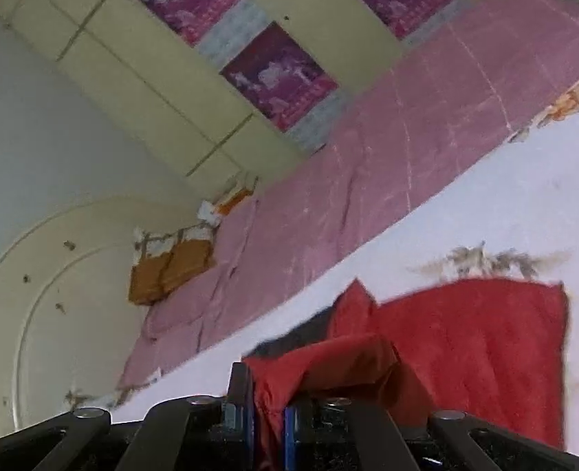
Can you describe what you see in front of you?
A red and black folded cloth lies on a white surface in front of my dark gripper, with mauve and pale floral-patterned fabric and a small brown patterned item behind it.
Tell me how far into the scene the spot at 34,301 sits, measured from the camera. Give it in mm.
1698
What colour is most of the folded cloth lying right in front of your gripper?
Most of the folded cloth is red.
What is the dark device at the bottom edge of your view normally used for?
It is a gripper, used for grasping and holding objects.
